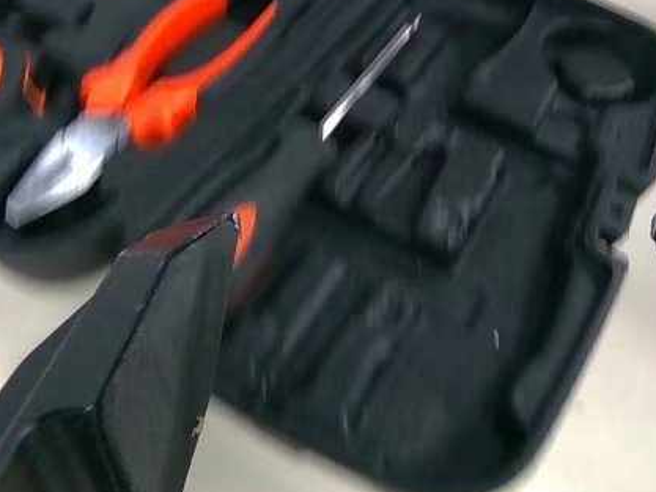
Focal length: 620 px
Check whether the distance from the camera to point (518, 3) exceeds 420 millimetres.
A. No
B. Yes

A.

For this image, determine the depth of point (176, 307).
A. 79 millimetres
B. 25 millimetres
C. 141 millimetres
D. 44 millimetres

A.

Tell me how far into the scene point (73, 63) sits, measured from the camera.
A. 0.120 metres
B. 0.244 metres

B.

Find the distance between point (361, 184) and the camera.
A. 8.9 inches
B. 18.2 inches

A.

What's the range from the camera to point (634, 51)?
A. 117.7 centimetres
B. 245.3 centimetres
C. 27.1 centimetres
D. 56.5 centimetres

C.

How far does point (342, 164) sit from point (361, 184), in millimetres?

10 millimetres

